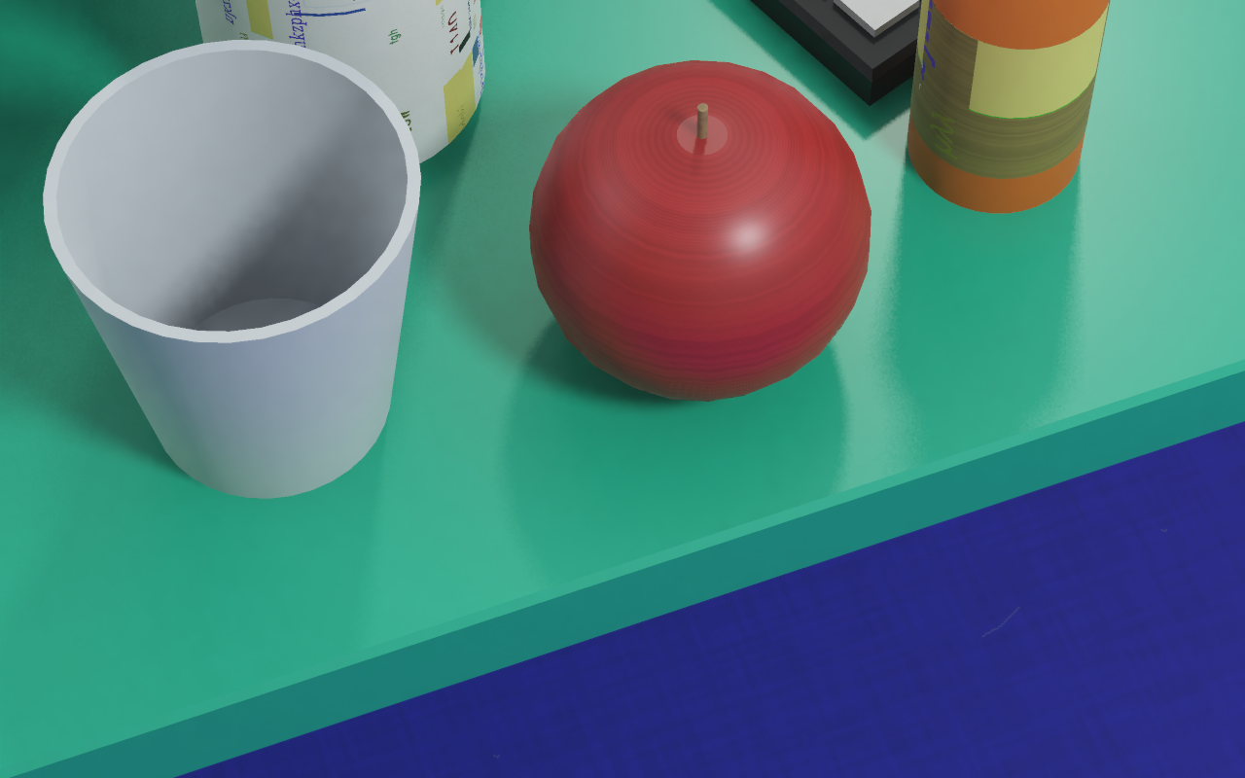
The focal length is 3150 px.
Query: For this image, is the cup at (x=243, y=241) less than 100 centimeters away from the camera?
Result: Yep.
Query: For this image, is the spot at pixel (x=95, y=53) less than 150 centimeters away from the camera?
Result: Yep.
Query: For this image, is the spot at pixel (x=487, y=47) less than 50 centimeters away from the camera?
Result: Nope.
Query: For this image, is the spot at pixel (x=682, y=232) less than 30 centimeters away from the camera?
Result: Nope.
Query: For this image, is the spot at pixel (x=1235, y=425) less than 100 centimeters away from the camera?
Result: Nope.
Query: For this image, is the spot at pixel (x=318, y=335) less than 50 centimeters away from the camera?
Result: Nope.
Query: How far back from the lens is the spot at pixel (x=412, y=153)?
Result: 71.5 centimeters.
